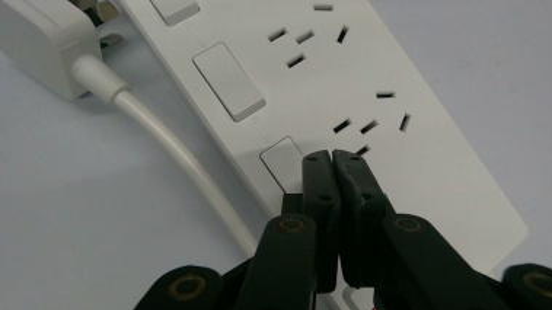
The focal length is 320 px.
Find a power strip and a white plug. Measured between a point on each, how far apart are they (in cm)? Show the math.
Power strip: at (300, 83), depth ~ 12.3 cm
White plug: at (48, 32), depth ~ 9.9 cm
Offset across the image ~ 7.9 cm
Depth offset = 12.3 - 9.9 = 2.4 cm
Total distance = sqrt(offset across the image**2 + depth offset**2) = sqrt(7.9**2 + 2.4**2) = 8.3 cm
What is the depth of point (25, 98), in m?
0.128
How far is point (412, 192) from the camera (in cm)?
12.4
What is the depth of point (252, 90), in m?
0.117
